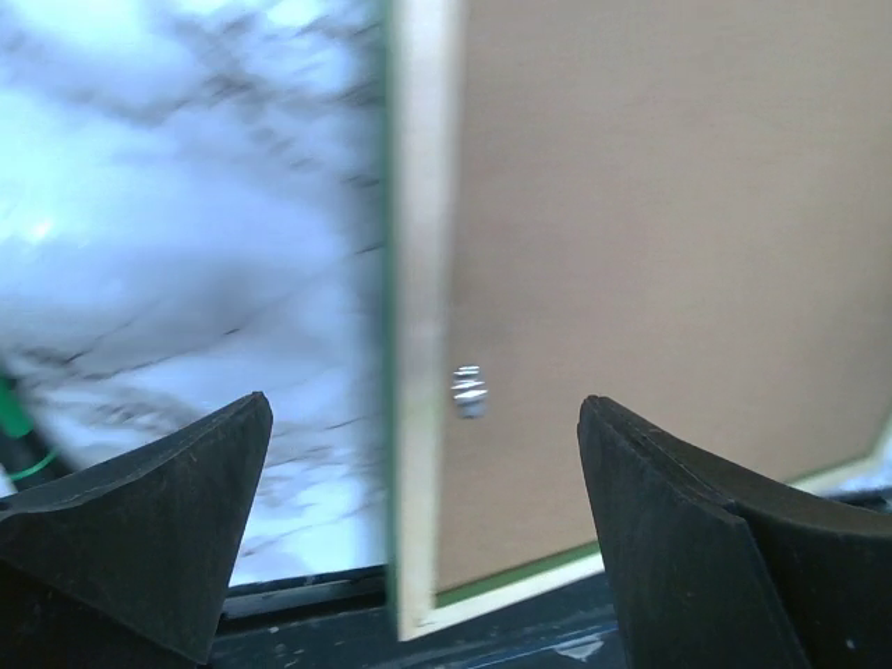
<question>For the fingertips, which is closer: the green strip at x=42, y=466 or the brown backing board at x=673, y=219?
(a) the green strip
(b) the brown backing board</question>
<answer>(a)</answer>
